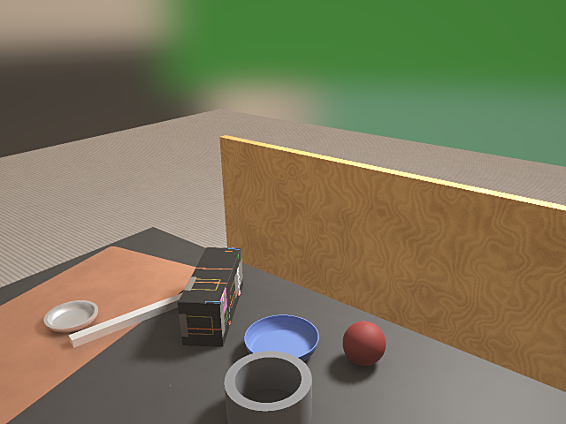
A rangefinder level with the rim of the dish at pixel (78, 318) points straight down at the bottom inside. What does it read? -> around 0.010 m
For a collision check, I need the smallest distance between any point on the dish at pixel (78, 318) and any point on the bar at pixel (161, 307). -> around 0.016 m
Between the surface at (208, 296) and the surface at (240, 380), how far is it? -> around 0.139 m
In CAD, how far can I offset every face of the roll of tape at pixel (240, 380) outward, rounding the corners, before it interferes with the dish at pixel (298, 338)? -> around 0.011 m
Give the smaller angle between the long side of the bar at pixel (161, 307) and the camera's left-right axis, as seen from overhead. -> around 37 deg
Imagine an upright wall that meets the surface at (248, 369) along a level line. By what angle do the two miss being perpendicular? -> around 89 deg
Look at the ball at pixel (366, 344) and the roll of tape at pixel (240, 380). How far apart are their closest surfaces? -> around 0.072 m
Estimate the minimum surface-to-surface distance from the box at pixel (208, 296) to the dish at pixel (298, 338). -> around 0.033 m
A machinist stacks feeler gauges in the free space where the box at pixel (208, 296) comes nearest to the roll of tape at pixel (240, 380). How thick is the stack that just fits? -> around 0.090 m
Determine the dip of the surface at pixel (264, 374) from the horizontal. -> around 90 deg
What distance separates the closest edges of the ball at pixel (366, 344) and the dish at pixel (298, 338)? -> around 0.032 m
